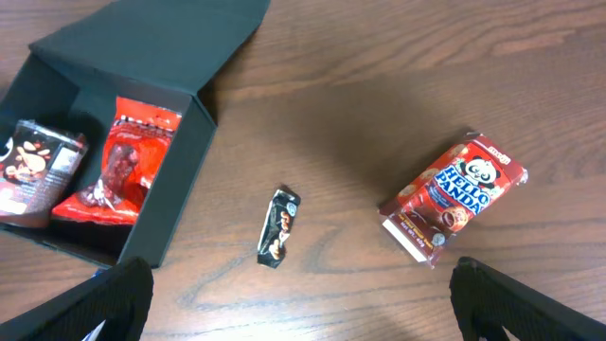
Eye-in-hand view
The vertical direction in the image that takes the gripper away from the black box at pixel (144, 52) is down.
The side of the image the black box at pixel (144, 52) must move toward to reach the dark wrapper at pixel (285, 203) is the right.
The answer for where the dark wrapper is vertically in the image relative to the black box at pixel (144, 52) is down.
